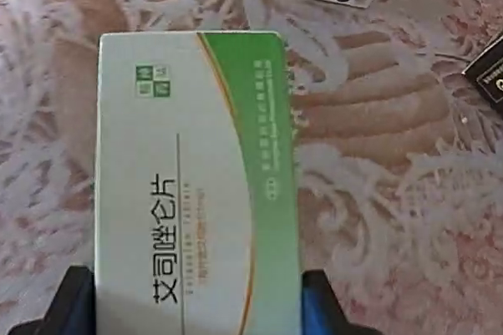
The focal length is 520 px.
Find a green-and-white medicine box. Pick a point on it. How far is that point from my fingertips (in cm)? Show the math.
Where the fingertips would meet: at (202, 296), depth ≈ 12.9 cm
Green-and-white medicine box: at (199, 235), depth ≈ 11.2 cm
Ahead = object depth - fingertip depth = 11.2 - 12.9 = -1.7 cm
Right of the fingertips ≈ -0.1 cm
Down from the fingertips ≈ -1.9 cm
Distance = √(ahead² + right² + down²) = √((-1.7)² + (-0.1)² + (-1.9)²) = 2.6 cm
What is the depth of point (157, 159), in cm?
11.6
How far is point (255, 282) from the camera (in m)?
0.11
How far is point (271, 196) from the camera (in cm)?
11.4
